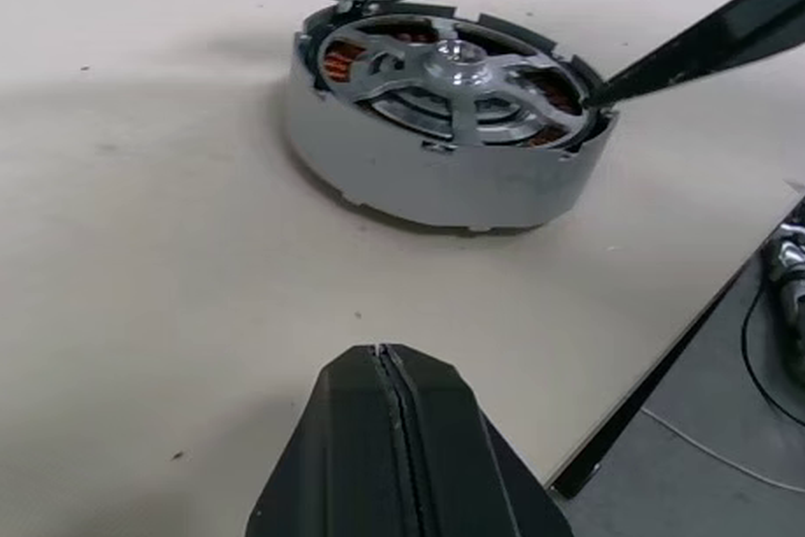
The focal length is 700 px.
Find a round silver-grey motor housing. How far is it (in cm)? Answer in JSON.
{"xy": [442, 121], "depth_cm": 17.7}
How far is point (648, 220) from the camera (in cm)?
20.8
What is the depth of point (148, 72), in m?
0.224
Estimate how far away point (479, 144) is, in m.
0.173
